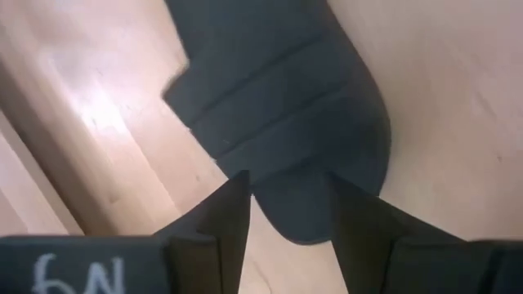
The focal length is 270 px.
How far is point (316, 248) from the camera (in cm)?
18.2
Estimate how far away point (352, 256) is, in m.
0.080
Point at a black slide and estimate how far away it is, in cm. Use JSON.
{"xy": [273, 97], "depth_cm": 13.2}
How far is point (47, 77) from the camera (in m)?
0.286
